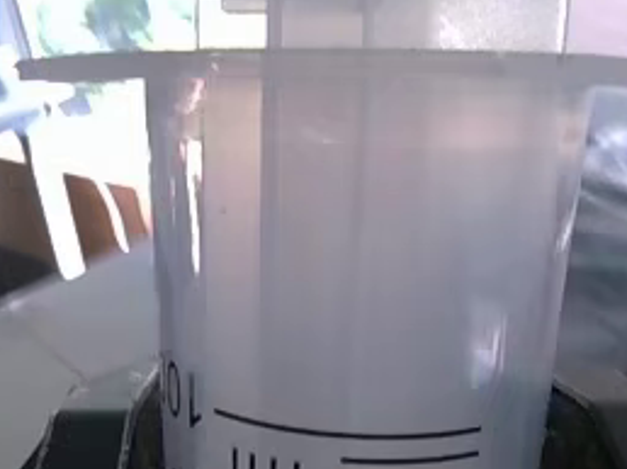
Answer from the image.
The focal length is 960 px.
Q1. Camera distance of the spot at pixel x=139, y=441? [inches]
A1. 3.1 inches

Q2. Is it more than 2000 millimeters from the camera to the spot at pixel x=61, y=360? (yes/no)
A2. No

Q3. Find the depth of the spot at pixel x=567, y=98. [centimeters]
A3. 7.5 centimeters

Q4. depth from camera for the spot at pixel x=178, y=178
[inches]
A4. 3.0 inches

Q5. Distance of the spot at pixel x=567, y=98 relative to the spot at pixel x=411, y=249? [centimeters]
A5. 1.6 centimeters

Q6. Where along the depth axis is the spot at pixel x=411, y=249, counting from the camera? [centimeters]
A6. 7.2 centimeters

